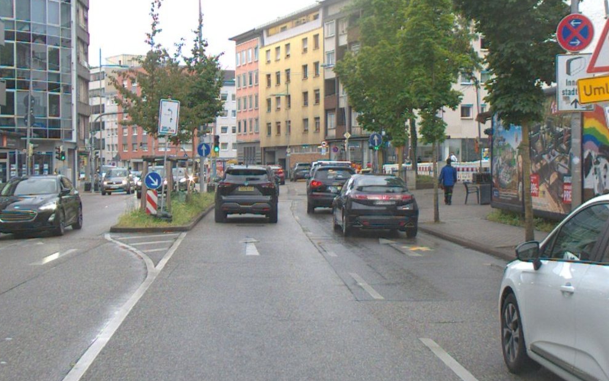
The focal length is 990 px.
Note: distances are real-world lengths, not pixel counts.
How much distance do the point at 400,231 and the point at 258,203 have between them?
6009mm

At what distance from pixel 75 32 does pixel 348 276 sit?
214ft

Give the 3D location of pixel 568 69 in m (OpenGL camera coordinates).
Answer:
(4.28, 1.87, -16.19)

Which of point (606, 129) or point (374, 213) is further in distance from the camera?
point (374, 213)

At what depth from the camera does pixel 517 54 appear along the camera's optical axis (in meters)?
18.1

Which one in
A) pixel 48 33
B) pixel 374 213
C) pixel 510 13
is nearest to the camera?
pixel 510 13

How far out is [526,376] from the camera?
7.45 m

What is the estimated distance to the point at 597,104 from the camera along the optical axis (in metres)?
15.6

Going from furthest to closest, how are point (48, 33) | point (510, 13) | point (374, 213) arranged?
point (48, 33) → point (374, 213) → point (510, 13)

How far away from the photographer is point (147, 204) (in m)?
24.2

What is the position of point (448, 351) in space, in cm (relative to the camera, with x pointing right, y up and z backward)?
(121, -129, -842)

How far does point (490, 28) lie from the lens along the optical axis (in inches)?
733

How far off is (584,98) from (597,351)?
820 cm

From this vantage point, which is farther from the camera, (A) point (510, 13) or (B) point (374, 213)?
(B) point (374, 213)

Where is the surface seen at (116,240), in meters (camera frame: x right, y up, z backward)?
(-3.90, -0.99, -20.40)

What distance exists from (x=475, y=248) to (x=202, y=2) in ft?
90.5

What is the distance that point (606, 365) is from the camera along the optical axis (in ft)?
19.9

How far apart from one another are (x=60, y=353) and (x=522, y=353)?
12.2 feet

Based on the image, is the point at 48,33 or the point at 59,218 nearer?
the point at 59,218

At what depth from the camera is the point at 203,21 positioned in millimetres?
39811

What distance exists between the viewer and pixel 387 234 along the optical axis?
22.9 m

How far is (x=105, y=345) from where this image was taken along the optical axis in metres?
8.50

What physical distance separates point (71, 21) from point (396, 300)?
220 ft
